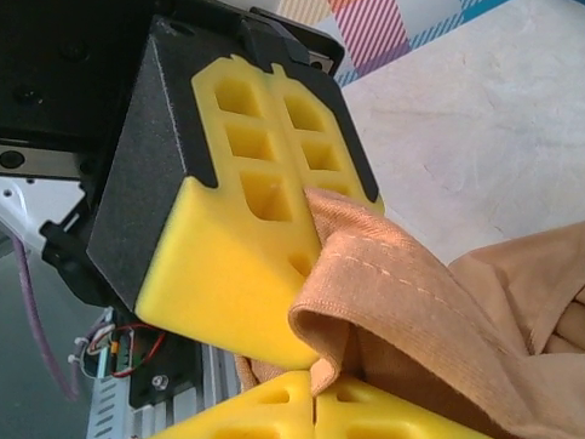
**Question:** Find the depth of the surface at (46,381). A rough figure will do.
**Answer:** 19 inches.

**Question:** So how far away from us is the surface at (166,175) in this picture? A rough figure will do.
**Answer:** 3 inches.

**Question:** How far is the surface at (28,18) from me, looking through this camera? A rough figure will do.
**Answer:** 4 inches.

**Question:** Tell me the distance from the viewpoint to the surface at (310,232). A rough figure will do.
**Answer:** 4 inches.

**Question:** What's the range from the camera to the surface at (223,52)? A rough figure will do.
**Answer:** 4 inches.

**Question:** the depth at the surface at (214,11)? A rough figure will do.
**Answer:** 4 inches.

